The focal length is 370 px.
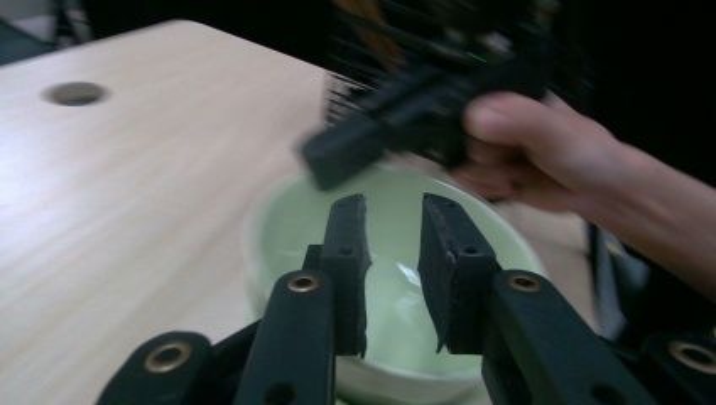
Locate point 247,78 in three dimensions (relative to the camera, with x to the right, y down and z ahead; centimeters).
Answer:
(-13.7, -15.4, 45.6)

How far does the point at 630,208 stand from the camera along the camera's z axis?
0.719ft

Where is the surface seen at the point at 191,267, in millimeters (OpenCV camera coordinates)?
(-112, 45, 246)

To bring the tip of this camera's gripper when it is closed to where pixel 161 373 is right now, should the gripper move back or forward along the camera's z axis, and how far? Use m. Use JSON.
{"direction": "back", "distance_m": 0.062}

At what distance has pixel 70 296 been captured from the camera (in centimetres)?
21.5

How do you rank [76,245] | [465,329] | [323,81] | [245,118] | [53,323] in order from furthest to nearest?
1. [323,81]
2. [245,118]
3. [76,245]
4. [53,323]
5. [465,329]

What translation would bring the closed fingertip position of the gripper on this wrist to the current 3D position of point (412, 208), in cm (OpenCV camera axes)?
(2.2, -0.3, 9.9)

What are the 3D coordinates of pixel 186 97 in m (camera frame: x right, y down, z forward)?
(-0.186, -0.114, 0.398)

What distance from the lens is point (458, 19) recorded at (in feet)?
0.642

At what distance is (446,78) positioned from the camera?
0.659ft

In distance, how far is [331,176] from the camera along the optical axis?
0.581 ft

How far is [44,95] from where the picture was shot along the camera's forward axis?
0.349m

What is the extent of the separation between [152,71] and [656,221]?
49.4 centimetres

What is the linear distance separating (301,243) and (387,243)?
0.189ft

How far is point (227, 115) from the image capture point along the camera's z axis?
15.22 inches

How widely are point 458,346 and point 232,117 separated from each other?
368 mm

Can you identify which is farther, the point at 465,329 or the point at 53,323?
the point at 53,323

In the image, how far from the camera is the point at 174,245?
0.839 ft

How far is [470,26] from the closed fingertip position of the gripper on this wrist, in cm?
13.6

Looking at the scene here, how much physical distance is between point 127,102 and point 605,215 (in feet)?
1.403

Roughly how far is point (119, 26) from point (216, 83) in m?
1.113

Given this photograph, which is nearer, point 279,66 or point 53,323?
point 53,323

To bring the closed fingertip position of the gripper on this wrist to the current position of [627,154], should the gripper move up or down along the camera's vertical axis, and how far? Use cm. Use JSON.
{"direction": "up", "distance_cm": 3.3}

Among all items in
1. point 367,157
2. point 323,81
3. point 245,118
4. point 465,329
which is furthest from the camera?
point 323,81

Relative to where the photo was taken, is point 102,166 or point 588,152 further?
point 102,166

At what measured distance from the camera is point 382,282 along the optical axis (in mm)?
235

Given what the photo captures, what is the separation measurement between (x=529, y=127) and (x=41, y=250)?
298mm
